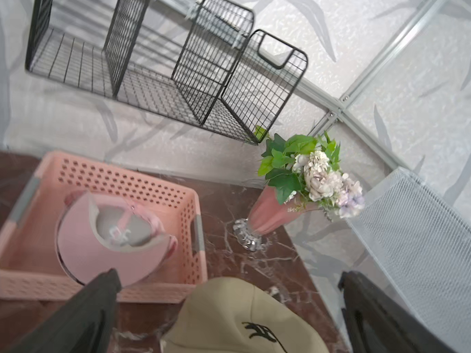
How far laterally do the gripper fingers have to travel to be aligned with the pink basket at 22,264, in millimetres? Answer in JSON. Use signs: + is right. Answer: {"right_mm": -305}
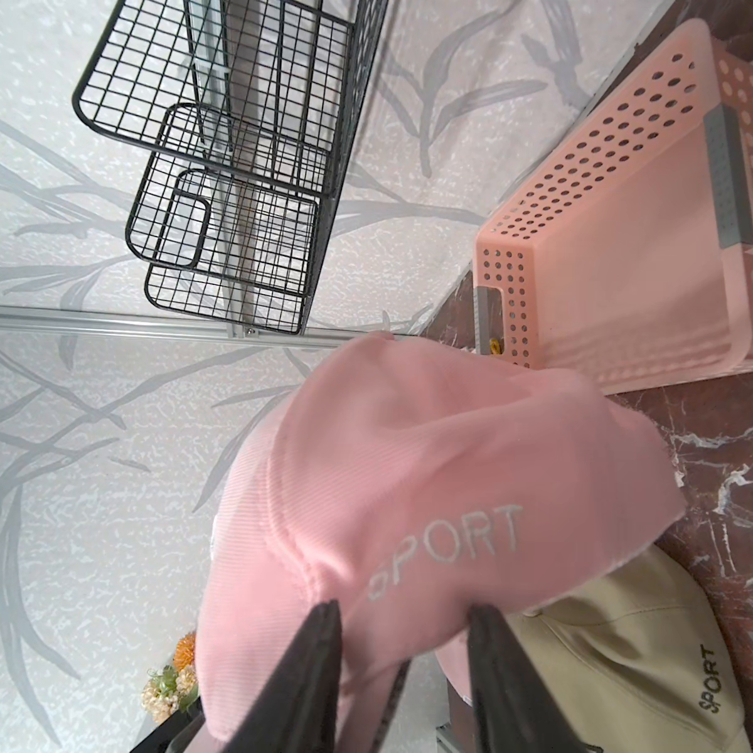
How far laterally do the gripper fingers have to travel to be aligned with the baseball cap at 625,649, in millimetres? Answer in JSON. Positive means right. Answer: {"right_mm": 164}
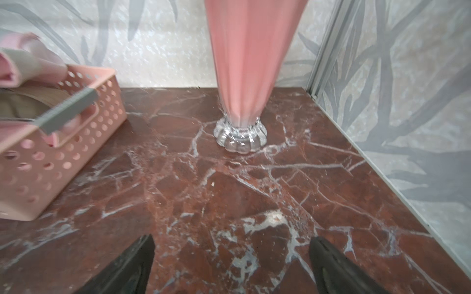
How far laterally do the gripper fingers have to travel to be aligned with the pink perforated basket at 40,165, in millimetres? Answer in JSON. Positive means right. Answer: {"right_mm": -200}
